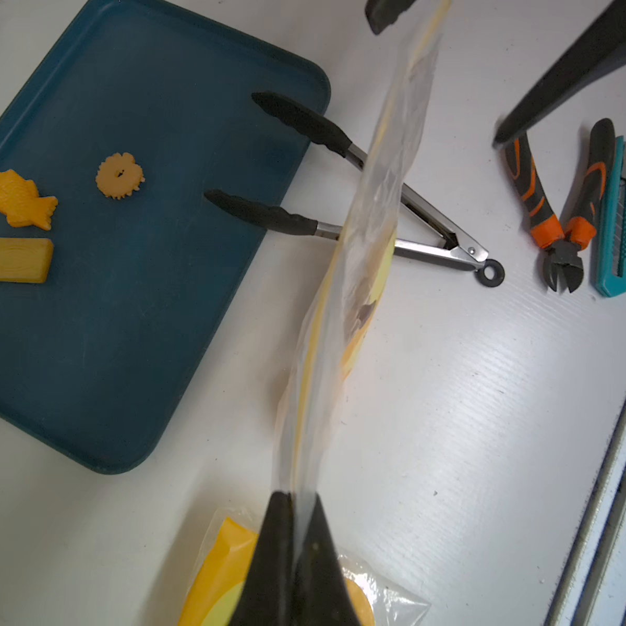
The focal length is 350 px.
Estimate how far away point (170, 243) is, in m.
0.303
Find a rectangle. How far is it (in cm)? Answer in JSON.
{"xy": [16, 261], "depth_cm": 29.1}
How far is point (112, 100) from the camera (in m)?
0.337
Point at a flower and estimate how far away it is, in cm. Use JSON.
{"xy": [120, 175], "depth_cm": 31.1}
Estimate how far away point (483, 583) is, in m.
0.249
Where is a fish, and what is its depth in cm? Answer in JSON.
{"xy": [20, 199], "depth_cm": 29.9}
